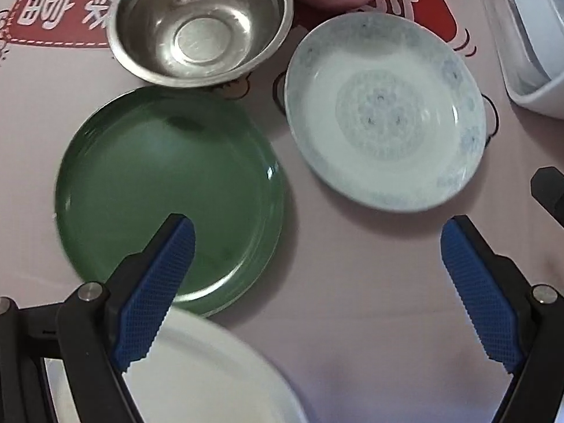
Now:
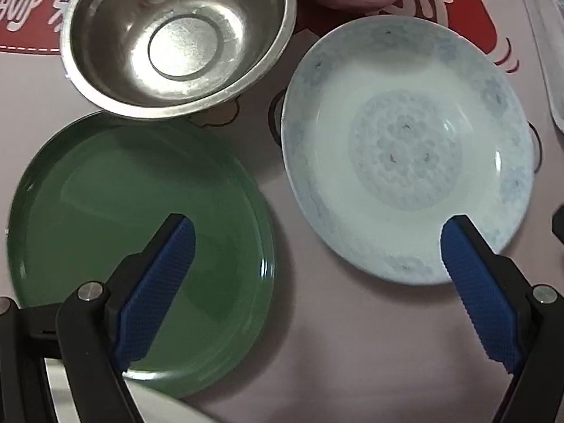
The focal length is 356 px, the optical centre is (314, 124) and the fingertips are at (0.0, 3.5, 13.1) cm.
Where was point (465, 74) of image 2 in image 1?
[427, 57]
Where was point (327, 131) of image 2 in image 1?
[319, 100]
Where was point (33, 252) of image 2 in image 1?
[80, 212]
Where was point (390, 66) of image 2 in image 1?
[367, 52]
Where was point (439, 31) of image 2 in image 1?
[405, 24]
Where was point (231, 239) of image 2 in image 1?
[245, 190]
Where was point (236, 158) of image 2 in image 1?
[251, 120]
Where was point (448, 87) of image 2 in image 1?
[413, 67]
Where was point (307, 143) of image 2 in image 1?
[305, 109]
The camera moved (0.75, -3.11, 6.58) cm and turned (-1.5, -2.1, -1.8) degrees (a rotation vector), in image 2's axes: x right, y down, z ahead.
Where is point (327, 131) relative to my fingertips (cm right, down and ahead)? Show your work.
Same point in image 1: (319, 100)
Lens distortion: small
Without the rotation = (319, 100) rotated by (1.5, 2.1, 1.8) degrees = (333, 91)
Shift in y = 91 - 131 = -40 px
Pixels from centre = 91 - 124 = -33 px
Depth = (focal length × move down - pixels from centre × move ahead) / shift = (356 × (-3.11) - (-33) × 6.58) / (-40) = (-1107.16 - (-217.14)) / (-40) = -890.02 / (-40) = 22.3 cm
Right of the camera = (x - centre x) × depth / focal length = (327 - 314) × 22.3 / 356 = 0.8 cm
Down from the camera = (y - centre y) × depth / focal length = (131 - 124) × 22.3 / 356 = 0.4 cm
Offset = (right, down, depth) - fingertips = (0.8, 0.4, 22.3) - (0.0, 3.5, 13.1) = (0.8, -3.1, 9.2) cm
Between the fingers? no
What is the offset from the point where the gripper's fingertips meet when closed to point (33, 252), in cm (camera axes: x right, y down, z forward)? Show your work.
Same point in image 1: (80, 212)
Lens distortion: too large to triangulate
Depth by eye ≈ 16.3 cm
Right of the camera ≈ -17.9 cm
Down from the camera ≈ 8.2 cm
Offset = (right, down, depth) - fingertips = (-17.9, 8.2, 16.3) - (0.0, 3.5, 13.1) = (-17.9, 4.7, 3.2) cm
Between the fingers? no
